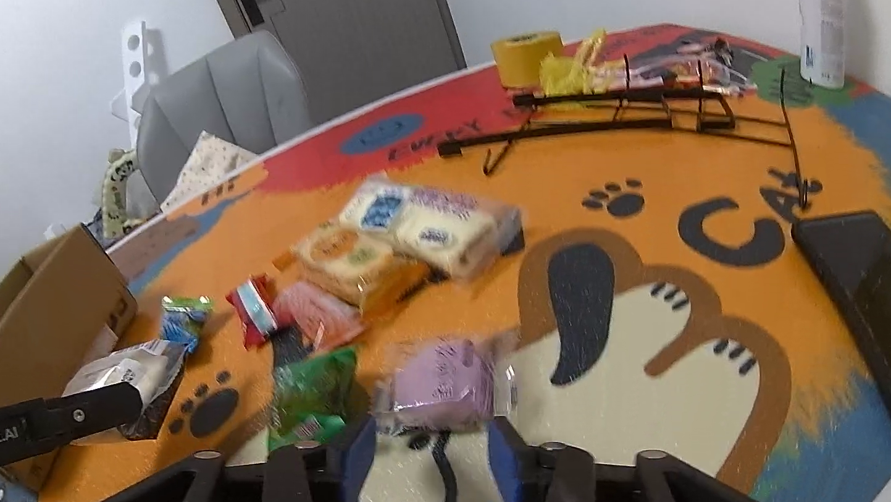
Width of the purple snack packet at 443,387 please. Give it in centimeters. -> 4.1 cm
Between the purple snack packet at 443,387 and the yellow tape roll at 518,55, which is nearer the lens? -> The purple snack packet
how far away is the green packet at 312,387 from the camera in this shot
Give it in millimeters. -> 194 mm
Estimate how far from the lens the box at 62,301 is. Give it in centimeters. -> 28.3 cm
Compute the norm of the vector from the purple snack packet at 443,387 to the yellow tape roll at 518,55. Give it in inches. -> 16.2 in
